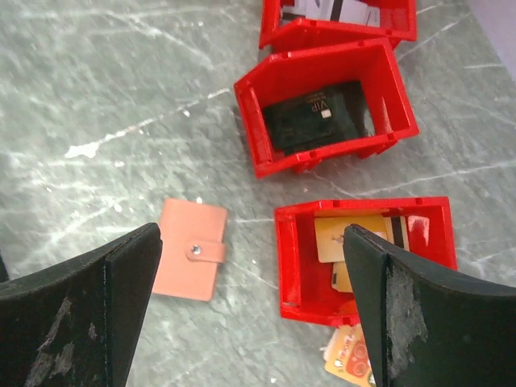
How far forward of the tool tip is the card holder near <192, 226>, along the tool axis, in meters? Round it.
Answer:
0.11
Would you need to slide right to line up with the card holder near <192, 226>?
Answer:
nope
